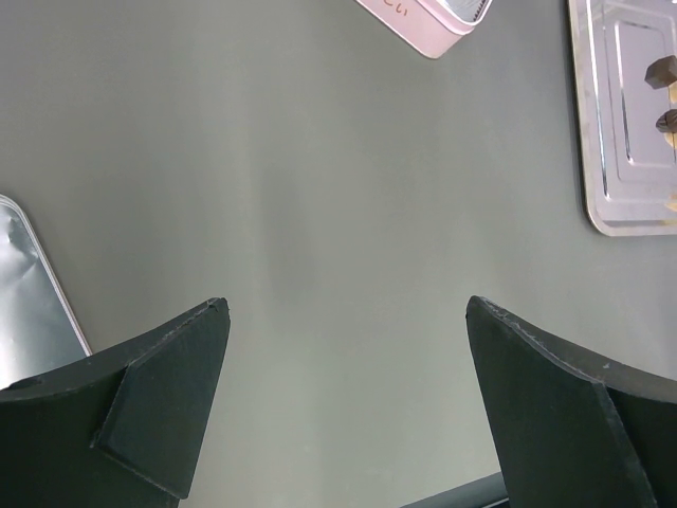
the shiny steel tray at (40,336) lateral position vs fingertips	Left by 19.7 centimetres
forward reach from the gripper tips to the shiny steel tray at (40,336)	4.6 centimetres
